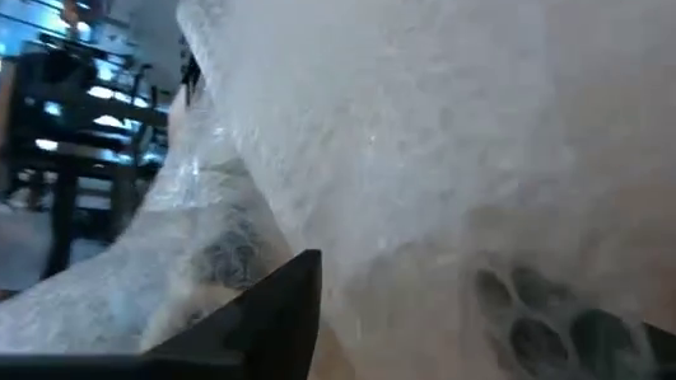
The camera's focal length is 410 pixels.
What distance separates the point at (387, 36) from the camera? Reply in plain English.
Relative to the camera, the point at (387, 36) sits at a depth of 7.3 inches.
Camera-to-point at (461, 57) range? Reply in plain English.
Along the camera's viewing axis, the point at (461, 57) is 6.0 inches out.
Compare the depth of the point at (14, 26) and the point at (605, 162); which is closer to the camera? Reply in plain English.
From the camera's viewpoint, the closer of the point at (14, 26) and the point at (605, 162) is the point at (605, 162).
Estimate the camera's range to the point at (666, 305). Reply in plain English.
The point at (666, 305) has a depth from the camera of 3.7 inches.
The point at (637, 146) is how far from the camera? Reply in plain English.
In this image, the depth of the point at (637, 146) is roughly 4.1 inches.
